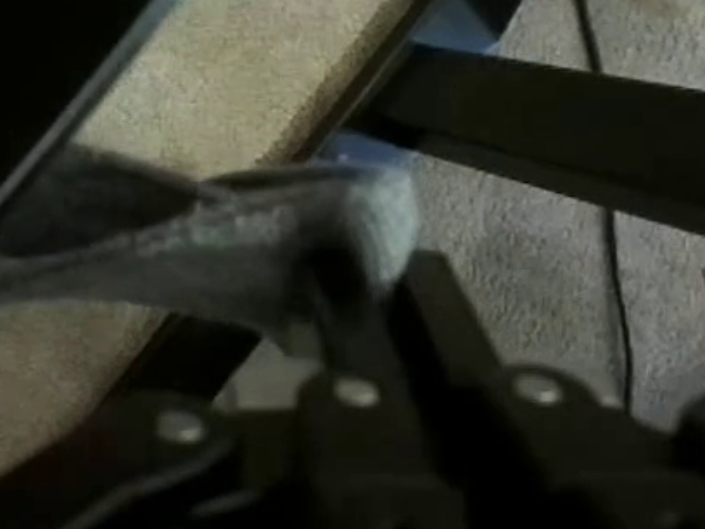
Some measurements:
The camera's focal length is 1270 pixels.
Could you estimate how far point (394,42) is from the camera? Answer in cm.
~112 cm
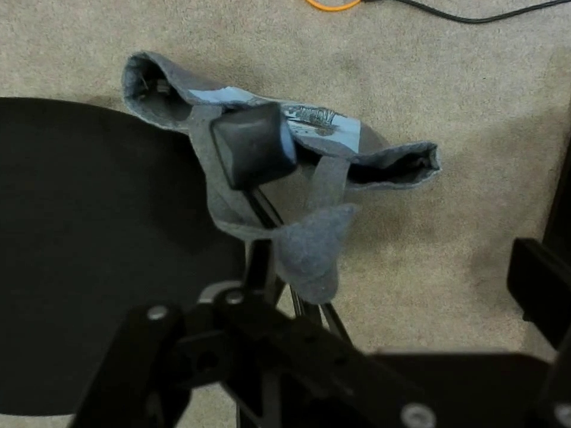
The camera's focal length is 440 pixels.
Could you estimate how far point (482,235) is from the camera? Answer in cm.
~105 cm
